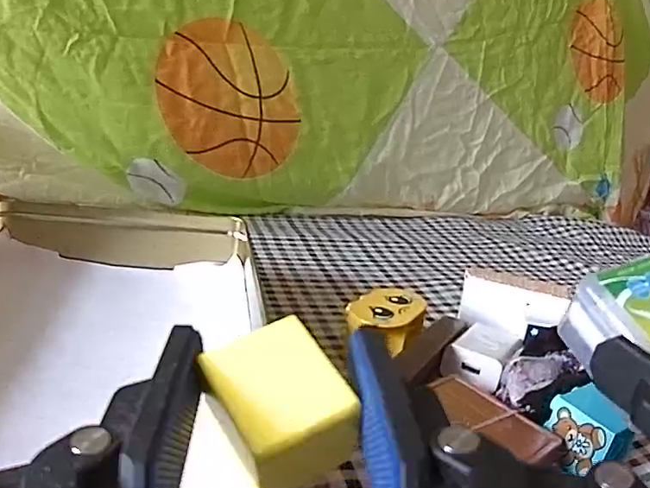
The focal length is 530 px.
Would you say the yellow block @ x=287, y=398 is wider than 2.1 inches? no
